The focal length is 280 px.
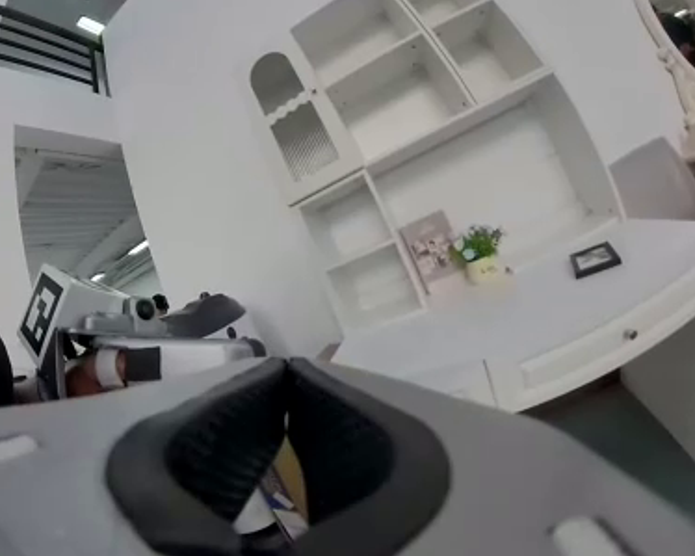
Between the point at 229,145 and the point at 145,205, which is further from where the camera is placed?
the point at 145,205

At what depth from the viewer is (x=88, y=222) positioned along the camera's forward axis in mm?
2479

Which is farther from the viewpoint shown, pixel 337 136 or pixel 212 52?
pixel 212 52

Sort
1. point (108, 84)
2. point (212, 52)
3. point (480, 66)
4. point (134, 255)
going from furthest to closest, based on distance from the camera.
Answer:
point (134, 255) > point (108, 84) > point (212, 52) > point (480, 66)

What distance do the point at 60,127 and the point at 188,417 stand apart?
2.196m

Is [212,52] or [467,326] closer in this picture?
[467,326]

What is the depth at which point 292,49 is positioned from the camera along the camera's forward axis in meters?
0.826

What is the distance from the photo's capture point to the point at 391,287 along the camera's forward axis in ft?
3.930

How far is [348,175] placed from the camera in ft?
2.959

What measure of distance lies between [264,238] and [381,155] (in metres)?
0.702

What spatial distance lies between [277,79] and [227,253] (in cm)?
89.1

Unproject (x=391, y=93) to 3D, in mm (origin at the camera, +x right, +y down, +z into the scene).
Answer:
(215, -760, 1035)

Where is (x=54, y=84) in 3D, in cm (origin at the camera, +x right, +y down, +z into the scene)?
(-192.4, -122.6, 93.3)

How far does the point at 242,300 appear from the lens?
1.389 metres

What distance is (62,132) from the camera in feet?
3.383

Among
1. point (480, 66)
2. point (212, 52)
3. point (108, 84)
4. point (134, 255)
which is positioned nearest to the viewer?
point (480, 66)

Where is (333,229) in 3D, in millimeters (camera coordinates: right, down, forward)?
(-59, -213, 1239)

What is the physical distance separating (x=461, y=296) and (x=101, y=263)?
16.713ft

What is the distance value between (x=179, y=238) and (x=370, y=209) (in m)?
1.110

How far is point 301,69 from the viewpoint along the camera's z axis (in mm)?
840

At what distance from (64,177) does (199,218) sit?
5.730 ft

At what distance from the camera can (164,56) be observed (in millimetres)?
1212

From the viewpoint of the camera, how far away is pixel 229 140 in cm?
122.8
